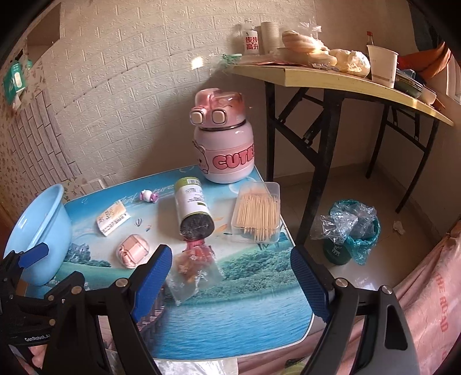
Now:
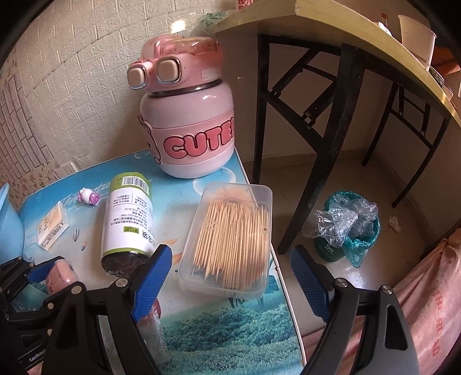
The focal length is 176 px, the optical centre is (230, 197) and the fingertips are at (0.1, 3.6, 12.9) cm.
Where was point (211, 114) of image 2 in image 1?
[241, 142]
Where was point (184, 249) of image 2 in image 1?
[230, 220]
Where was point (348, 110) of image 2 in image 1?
[332, 129]
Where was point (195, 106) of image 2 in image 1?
[232, 137]
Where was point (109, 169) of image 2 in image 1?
[158, 180]
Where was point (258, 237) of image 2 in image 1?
[273, 212]
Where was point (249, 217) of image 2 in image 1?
[267, 202]
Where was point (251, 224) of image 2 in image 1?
[269, 205]
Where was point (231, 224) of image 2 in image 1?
[257, 205]
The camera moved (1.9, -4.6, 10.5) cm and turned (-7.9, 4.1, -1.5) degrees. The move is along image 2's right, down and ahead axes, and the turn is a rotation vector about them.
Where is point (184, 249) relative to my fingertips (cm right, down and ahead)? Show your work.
In image 1: (230, 220)
Lens distortion: small
Corrected for the turn = (230, 220) rotated by (7.9, -4.1, 1.5) degrees = (217, 195)
Disparity in y = 195 - 249 = -54 px
Pixels from centre = 195 - 197 = -2 px
Depth = (focal length · move down - pixels from centre · move ahead) / disparity = (176 · (-4.6) - (-2) · 10.5) / (-54) = (-809.6 - (-21)) / (-54) = -788.6 / (-54) = 14.6 cm
Right of the camera ≈ -4.1 cm
Down from the camera ≈ 4.5 cm
From the fingertips = (right, down, depth) - fingertips = (-4.1, 4.5, 14.6) - (0.1, 3.6, 12.9) = (-4.2, 0.9, 1.7) cm
Would closing now pinch that exact spot? maybe
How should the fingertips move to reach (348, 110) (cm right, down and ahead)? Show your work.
In image 1: (332, 129)
Lens distortion: too large to triangulate
Depth by eye ≈ 20.8 cm
Right of the camera ≈ 18.6 cm
Down from the camera ≈ -13.8 cm
From the fingertips = (right, down, depth) - fingertips = (18.6, -13.8, 20.8) - (0.1, 3.6, 12.9) = (18.5, -17.4, 7.9) cm
Would closing now pinch that exact spot? no
